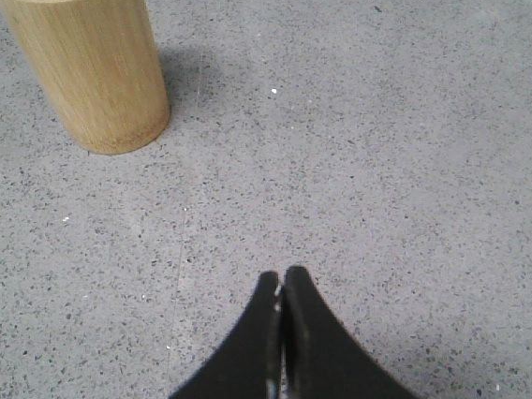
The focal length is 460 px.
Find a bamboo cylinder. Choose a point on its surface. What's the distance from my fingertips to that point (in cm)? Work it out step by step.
Where the fingertips would meet: pixel (292, 305), depth ≈ 11.7 cm
Bamboo cylinder: pixel (82, 53), depth ≈ 25.6 cm
Forward = object depth − fingertip depth = 25.6 − 11.7 = 13.9 cm
Right of the fingertips ≈ -11.2 cm
Down from the fingertips ≈ -10.1 cm
Distance = √(forward² + right² + down²) = √(13.9² + (-11.2)² + (-10.1)²) = 20.5 cm
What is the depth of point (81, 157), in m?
0.339
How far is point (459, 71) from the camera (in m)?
0.409
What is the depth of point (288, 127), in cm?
36.4
